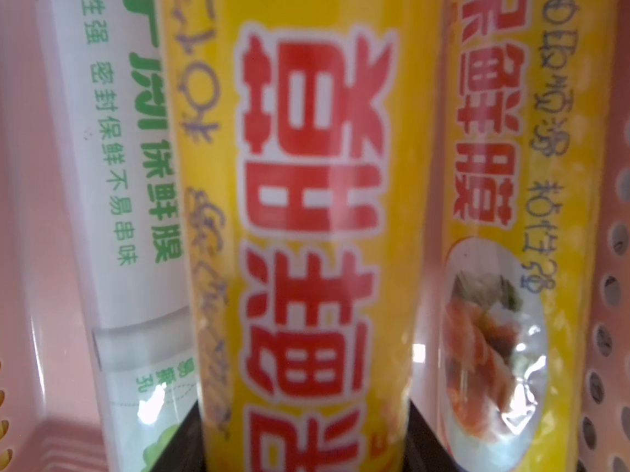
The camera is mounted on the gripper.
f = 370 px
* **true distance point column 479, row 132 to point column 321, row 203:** 2.6in
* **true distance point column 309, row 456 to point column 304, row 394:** 0.4in
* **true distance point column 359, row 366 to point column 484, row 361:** 2.7in
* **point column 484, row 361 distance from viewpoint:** 4.5in
